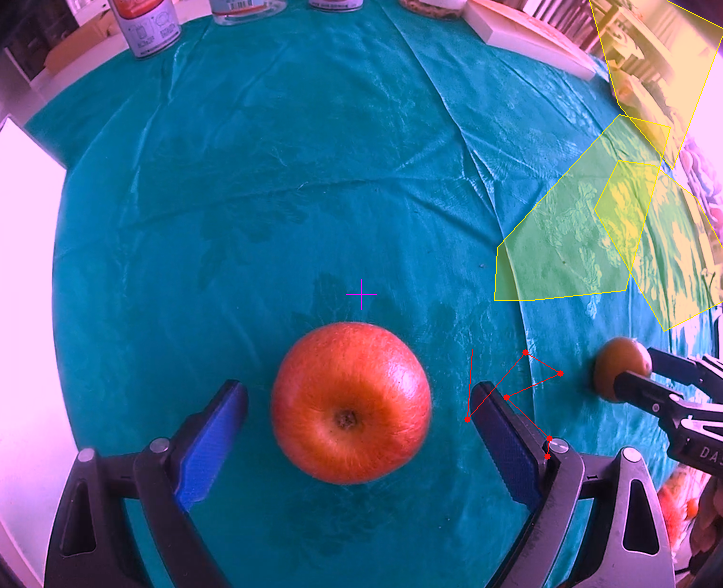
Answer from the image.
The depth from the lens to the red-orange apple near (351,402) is 9.3 centimeters.
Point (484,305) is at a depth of 16.1 centimeters.
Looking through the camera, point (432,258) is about 16.3 centimeters away.
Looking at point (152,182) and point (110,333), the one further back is point (152,182).
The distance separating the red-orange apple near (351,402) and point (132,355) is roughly 13.8 centimeters.
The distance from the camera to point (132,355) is 13.3 centimeters.
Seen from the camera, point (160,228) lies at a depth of 14.8 centimeters.
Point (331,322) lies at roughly 15.0 centimeters from the camera.
